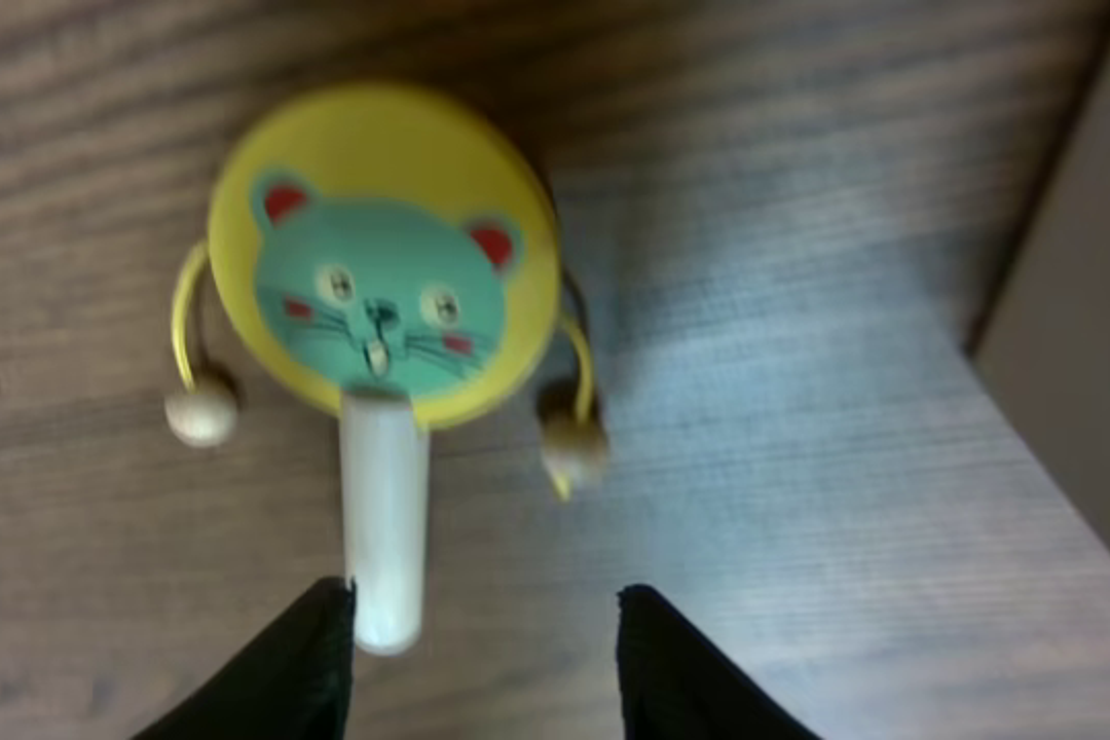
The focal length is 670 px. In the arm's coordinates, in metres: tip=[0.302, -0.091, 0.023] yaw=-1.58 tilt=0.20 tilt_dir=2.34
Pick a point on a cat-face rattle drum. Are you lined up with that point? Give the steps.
Cat-face rattle drum: at (379, 253)
Spot straight below the gripper: (515, 453)
Offset right in the picture ≈ -0.019 m
Offset up in the picture ≈ 0.043 m
Picture right, in the arm's axes = (cos(yaw), sin(yaw)) = (cos(-1.58), sin(-1.58)) = (-0.009, -1.000)
Picture up, in the arm's axes = (-sin(yaw), cos(yaw)) = (1.000, -0.009)
Move = offset right · picture right + offset up · picture up = -0.019 · (-0.009, -1.000) + 0.043 · (1.000, -0.009) = (0.043, 0.019) m
New position = tip + move = (0.302, -0.091) + (0.043, 0.019) = (0.345, -0.072) m
Length of the move = √(0.043² + 0.019²) = 0.047 m
Lined up (within 0.02 m)? 0.047 ≥ 0.02, so no
